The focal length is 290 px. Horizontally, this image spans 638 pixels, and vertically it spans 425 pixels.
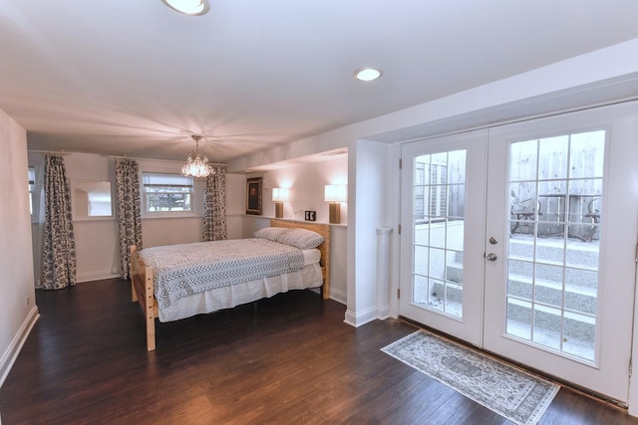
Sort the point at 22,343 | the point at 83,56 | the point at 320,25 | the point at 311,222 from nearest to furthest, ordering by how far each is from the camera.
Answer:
1. the point at 320,25
2. the point at 83,56
3. the point at 22,343
4. the point at 311,222

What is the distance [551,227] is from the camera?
2.26 meters

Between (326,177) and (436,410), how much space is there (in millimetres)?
3013

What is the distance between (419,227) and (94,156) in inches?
210

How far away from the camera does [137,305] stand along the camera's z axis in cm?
386

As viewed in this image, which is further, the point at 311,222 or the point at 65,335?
the point at 311,222

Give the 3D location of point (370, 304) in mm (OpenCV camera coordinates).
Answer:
(590, 1053, 3367)

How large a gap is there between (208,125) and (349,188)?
168 cm

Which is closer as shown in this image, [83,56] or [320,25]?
[320,25]

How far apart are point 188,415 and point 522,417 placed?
2.15 m

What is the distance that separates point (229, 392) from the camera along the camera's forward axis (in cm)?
213

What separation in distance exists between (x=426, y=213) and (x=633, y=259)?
5.06 ft

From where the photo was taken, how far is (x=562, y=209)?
7.22 ft

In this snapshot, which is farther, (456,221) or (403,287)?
(403,287)

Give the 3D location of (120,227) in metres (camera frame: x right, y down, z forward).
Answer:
(-3.45, 0.26, 5.09)

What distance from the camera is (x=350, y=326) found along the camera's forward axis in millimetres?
3219

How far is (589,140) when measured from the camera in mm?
2062

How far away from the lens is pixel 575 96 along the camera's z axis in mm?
1846

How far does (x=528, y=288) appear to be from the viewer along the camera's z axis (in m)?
2.39

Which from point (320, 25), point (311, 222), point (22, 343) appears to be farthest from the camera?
point (311, 222)

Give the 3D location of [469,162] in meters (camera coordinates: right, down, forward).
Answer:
(1.38, -0.46, 2.70)

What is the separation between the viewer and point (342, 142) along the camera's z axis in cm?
332

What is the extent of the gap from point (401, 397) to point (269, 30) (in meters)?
2.44
